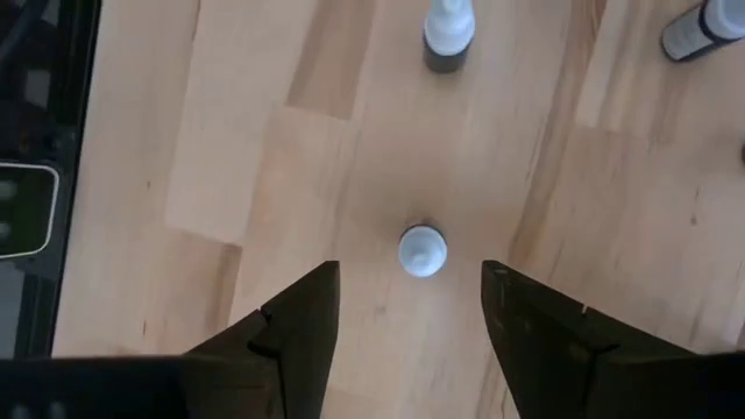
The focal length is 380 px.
**Approaching the small whitish bottle at [707, 28] to sweep it apart from the white cap at [423, 246]: come at it from the left or right, in camera terms?**
left

**If a robot that mixes up left and right were told to grab the one on the right in this view, which of the white cap at [423, 246] or the small whitish bottle at [707, 28] would it grab?**
the white cap

